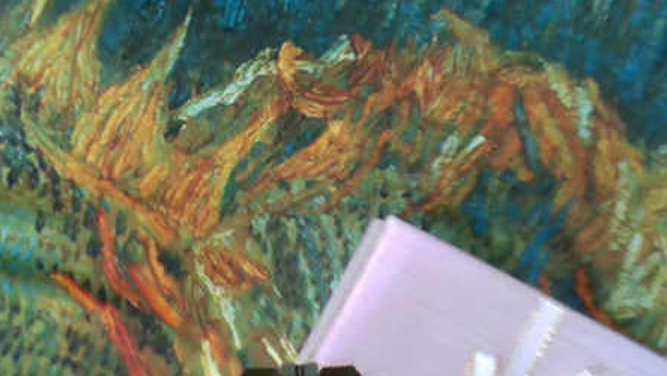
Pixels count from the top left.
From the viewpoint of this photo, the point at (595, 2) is 14.8 in away.
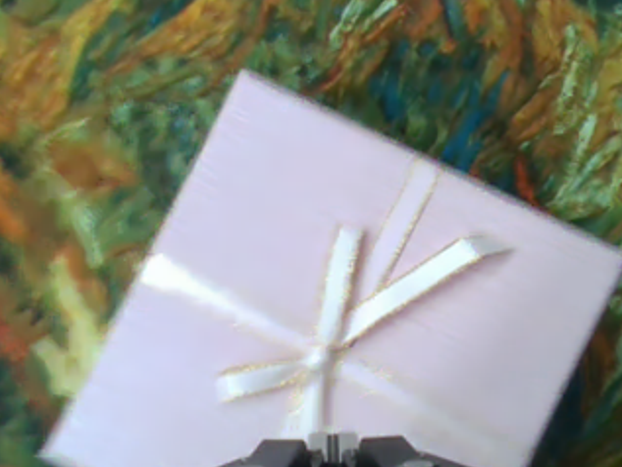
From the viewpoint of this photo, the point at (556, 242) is 11.8 in away.
